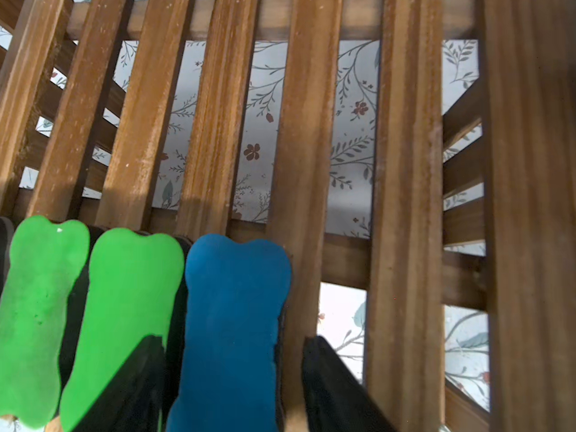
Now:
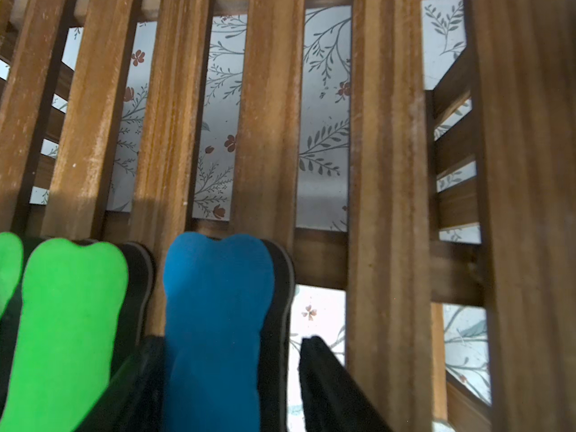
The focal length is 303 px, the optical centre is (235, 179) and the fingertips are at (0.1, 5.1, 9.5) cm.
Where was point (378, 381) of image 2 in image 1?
[394, 367]
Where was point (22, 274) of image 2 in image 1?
[89, 257]
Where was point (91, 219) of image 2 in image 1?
[142, 214]
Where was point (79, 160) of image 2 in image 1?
[131, 161]
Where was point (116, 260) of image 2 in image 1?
[174, 250]
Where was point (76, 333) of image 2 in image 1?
[138, 309]
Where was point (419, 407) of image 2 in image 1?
[428, 390]
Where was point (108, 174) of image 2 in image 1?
[155, 174]
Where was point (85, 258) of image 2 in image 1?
[146, 246]
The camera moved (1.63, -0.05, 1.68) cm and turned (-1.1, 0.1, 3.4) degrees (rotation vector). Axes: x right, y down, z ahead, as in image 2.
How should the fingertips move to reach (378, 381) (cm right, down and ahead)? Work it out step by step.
Match in image 1: (394, 367)
Lens distortion: small
Corrected for the turn = (394, 367) rotated by (1.1, -0.1, -3.4) degrees = (402, 349)
Shift in y = 349 - 381 = -32 px
Pixels from centre = 349 - 179 = 170 px
Depth = (focal length * move down - pixels from centre * move ahead) / shift = (303 * (-0.05) - 170 * 1.68) / (-32) = (-15.15 - 285.6) / (-32) = -300.75 / (-32) = 9.4 cm
Right of the camera: about 4.5 cm
Down from the camera: about 5.9 cm
From the fingertips = (right, down, depth) - fingertips = (4.5, 5.9, 9.4) - (0.1, 5.1, 9.5) = (4.4, 0.8, -0.1) cm
Between the fingers? maybe
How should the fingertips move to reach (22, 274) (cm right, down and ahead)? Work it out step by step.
Match in image 1: (89, 257)
Lens distortion: small
Corrected for the turn = (89, 257) rotated by (1.1, -0.1, -3.4) degrees = (94, 259)
Shift in x = 94 - 22 = 72 px
Pixels from centre = 94 - 235 = -141 px
Depth = (focal length * move right - pixels from centre * move ahead) / shift = (303 * 1.63 - (-141) * 1.68) / 72 = (493.89 - (-236.88)) / 72 = 730.77 / 72 = 10.1 cm
Right of the camera: about -7.1 cm
Down from the camera: about 3.0 cm
From the fingertips = (right, down, depth) - fingertips = (-7.1, 3.0, 10.1) - (0.1, 5.1, 9.5) = (-7.2, -2.1, 0.6) cm
Between the fingers? no
